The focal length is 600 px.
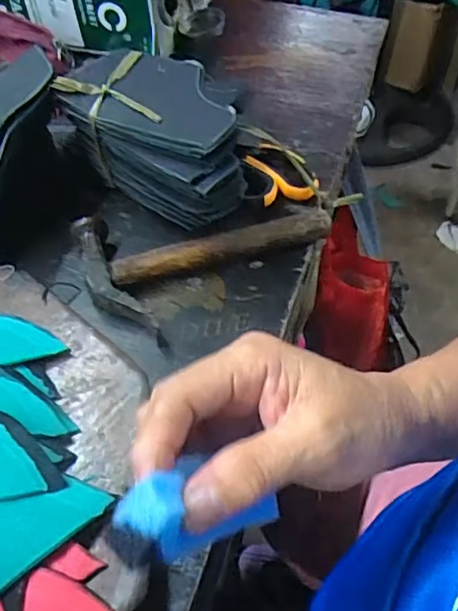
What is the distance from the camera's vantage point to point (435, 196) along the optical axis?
1.568m

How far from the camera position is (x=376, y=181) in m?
1.583

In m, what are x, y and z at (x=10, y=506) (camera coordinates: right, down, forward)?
(-0.110, 0.101, 0.304)

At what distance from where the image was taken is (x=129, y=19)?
585 mm

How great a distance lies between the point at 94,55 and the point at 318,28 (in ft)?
0.824

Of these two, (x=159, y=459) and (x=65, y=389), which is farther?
(x=65, y=389)

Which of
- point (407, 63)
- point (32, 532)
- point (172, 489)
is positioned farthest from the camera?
point (407, 63)

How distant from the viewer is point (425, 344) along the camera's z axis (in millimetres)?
1166

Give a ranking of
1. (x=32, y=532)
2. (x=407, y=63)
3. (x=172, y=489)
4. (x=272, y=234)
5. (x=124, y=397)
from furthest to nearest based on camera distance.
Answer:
(x=407, y=63), (x=272, y=234), (x=124, y=397), (x=32, y=532), (x=172, y=489)

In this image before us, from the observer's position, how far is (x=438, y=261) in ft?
4.659

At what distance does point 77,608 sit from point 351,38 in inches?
23.63

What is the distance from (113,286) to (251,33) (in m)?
0.387

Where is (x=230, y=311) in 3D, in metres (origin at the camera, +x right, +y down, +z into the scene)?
(0.001, 0.004, 0.427)

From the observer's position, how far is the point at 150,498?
0.207 meters

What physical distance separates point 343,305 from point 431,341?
1.483 feet

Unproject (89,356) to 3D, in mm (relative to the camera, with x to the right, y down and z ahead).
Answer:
(-89, 32, 383)

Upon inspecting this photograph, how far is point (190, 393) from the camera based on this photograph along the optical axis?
23.4cm

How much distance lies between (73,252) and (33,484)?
0.659 feet

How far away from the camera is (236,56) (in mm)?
633

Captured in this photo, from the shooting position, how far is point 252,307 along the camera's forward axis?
428 mm

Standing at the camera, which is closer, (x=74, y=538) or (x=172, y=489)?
(x=172, y=489)

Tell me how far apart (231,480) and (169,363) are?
0.193 metres

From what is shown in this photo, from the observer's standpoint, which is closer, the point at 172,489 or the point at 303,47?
the point at 172,489
